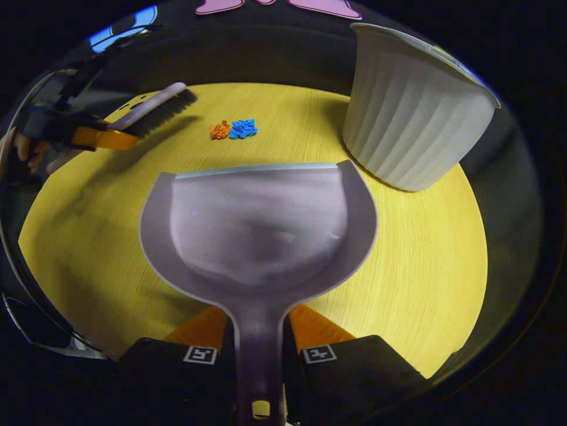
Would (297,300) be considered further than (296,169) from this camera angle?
No

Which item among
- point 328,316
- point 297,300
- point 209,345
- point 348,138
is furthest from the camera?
point 348,138

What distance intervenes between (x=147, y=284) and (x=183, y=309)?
0.056 metres

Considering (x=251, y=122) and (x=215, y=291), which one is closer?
(x=215, y=291)

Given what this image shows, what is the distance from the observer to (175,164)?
0.245 metres

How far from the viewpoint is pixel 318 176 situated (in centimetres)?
19.2

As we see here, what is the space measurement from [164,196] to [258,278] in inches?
5.37

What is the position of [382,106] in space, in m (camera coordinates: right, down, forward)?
(0.119, -0.135, 0.160)

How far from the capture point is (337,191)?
0.189 meters

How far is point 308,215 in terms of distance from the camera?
0.598 ft

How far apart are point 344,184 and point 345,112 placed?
28.3cm

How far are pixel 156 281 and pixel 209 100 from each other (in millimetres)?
438

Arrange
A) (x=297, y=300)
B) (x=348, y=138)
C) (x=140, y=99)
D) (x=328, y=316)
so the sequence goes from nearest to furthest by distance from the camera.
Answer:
(x=297, y=300) → (x=328, y=316) → (x=348, y=138) → (x=140, y=99)

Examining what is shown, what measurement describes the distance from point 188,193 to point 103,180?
23.6cm

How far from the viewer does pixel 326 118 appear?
32.5 centimetres

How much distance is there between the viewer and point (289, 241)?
0.174 meters

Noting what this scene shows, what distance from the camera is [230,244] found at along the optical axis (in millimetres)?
170

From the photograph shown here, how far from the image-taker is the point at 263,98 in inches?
14.00

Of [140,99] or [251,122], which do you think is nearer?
[251,122]

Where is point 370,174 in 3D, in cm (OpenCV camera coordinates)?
(13.2, -6.5, 25.6)

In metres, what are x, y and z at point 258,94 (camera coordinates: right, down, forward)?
(-0.045, -0.319, 0.366)

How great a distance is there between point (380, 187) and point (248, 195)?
18.6cm

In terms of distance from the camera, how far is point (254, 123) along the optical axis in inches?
10.76
